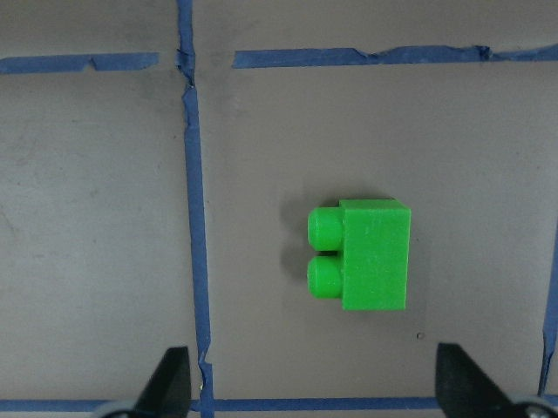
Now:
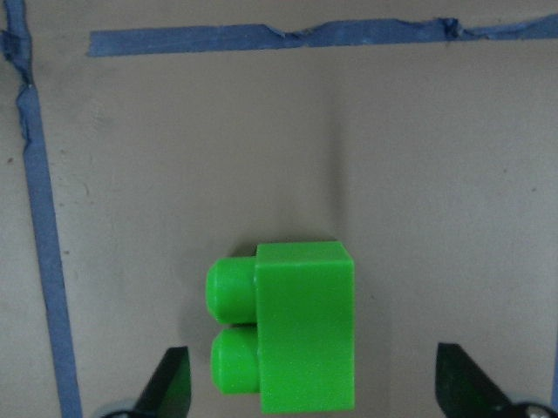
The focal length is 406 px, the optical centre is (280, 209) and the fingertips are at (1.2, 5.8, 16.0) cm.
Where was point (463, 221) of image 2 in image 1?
[485, 188]
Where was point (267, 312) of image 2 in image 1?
[351, 241]
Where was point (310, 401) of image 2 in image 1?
[376, 303]
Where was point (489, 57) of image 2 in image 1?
[510, 74]
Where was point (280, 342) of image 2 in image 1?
[358, 264]
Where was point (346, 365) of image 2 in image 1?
[401, 281]
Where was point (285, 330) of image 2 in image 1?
[362, 254]
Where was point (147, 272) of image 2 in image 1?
[262, 215]
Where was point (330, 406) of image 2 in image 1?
[389, 307]
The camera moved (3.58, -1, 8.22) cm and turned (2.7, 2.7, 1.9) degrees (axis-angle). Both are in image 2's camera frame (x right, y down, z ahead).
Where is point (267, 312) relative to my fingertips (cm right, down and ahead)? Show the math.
Same point in image 1: (351, 241)
Lens distortion: small
Without the rotation = (351, 241) rotated by (-2.7, -2.7, -1.9) degrees = (333, 258)
Parallax in x = 333 - 267 = 66 px
Pixels from centre = 333 - 280 = 53 px
Depth = (focal length × move right - pixels from centre × move ahead) / parallax = (406 × 3.58 - 53 × 8.22) / 66 = (1453.48 - 435.66) / 66 = 1017.82 / 66 = 15.4 cm
Right of the camera = (x - centre x) × depth / focal length = (267 - 280) × 15.4 / 406 = -0.5 cm
Down from the camera = (y - centre y) × depth / focal length = (312 - 209) × 15.4 / 406 = 3.9 cm
From the fingertips = (right, down, depth) - fingertips = (-0.5, 3.9, 15.4) - (1.2, 5.8, 16.0) = (-1.7, -1.9, -0.6) cm
Would closing now pinch that exact spot? no
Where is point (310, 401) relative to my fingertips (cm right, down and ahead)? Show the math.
Same point in image 1: (376, 303)
Lens distortion: small
Without the rotation = (376, 303) rotated by (-2.7, -2.7, -1.9) degrees = (360, 319)
Parallax in y = 319 - 401 = -82 px
Pixels from centre = 319 - 209 = 110 px
Depth = (focal length × move down - pixels from centre × move ahead) / parallax = (406 × (-1) - 110 × 8.22) / (-82) = (-406 - 904.2) / (-82) = -1310.2 / (-82) = 16.0 cm
Right of the camera = (x - centre x) × depth / focal length = (310 - 280) × 16.0 / 406 = 1.2 cm
Down from the camera = (y - centre y) × depth / focal length = (401 - 209) × 16.0 / 406 = 7.6 cm
From the fingertips = (right, down, depth) - fingertips = (1.2, 7.6, 16.0) - (1.2, 5.8, 16.0) = (0.0, 1.8, 0.0) cm
Would closing now pinch that exact spot? no
